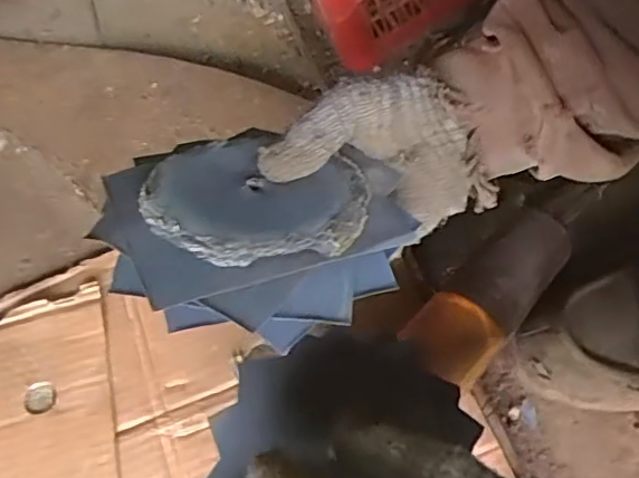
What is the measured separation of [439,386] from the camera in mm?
394

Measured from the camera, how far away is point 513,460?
445 mm

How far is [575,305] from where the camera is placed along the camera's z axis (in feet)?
1.562

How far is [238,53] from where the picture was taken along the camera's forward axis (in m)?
0.664

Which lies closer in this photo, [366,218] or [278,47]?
[366,218]

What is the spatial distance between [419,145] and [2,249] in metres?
0.394

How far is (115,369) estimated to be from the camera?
0.500 metres

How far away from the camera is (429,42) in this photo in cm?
64.9

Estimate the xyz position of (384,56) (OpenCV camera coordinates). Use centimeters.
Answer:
(6.5, -18.1, 63.9)

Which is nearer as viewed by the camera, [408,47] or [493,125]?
[493,125]

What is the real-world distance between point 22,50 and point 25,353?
32.8cm

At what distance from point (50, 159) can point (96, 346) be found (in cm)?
20.1

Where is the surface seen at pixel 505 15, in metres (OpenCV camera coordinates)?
(0.103, -0.124, 0.357)

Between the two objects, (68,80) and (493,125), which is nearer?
(493,125)

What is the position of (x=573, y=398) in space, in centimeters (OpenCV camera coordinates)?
(18.5, 11.6, 46.9)

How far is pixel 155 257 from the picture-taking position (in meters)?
0.316

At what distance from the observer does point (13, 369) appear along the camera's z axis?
501 millimetres

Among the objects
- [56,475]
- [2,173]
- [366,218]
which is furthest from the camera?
[2,173]

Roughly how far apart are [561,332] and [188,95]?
0.395 metres

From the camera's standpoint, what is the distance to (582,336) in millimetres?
471

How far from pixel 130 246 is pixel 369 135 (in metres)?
0.146

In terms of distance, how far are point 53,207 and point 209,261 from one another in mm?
333

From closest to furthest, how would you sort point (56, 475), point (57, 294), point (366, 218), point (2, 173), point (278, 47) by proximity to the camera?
point (366, 218) < point (56, 475) < point (57, 294) < point (2, 173) < point (278, 47)
